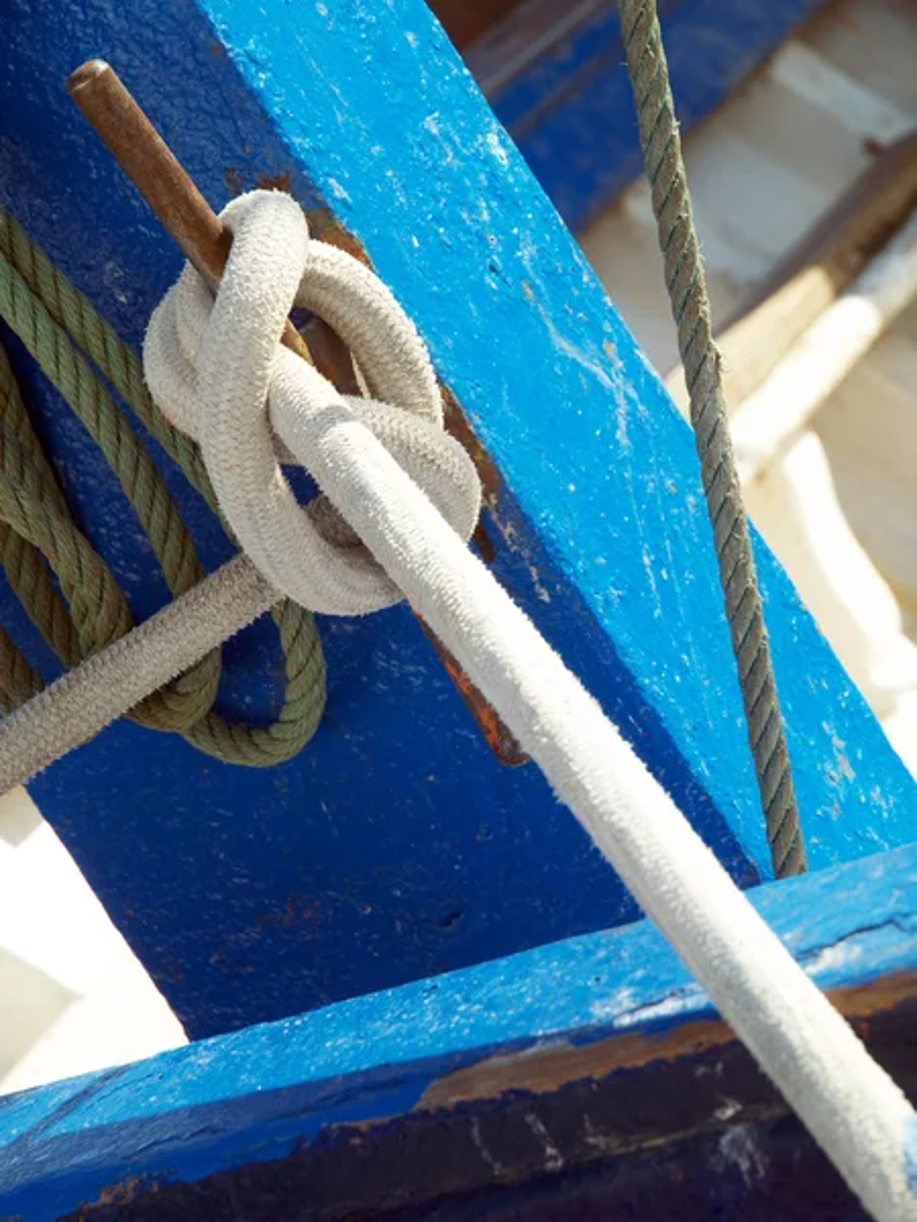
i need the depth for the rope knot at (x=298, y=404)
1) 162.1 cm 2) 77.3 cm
2)
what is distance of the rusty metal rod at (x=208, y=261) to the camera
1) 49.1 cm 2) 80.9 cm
2)
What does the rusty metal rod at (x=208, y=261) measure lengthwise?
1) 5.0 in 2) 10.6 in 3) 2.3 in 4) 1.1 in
2)
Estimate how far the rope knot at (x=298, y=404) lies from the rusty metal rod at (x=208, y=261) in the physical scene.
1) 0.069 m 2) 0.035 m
1)
